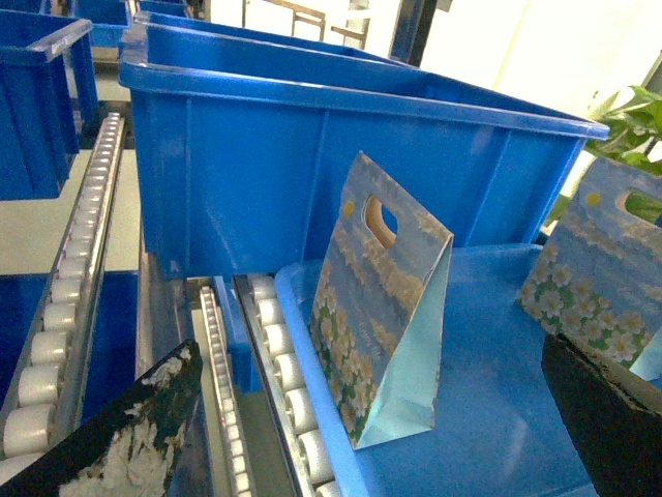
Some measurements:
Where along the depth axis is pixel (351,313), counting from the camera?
around 27.3 cm
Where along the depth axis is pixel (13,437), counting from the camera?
around 24.6 cm
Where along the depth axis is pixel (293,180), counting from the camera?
around 33.9 cm
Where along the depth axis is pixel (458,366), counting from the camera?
around 34.2 cm
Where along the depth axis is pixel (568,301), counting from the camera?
around 36.5 cm
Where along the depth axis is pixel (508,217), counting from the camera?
around 47.1 cm
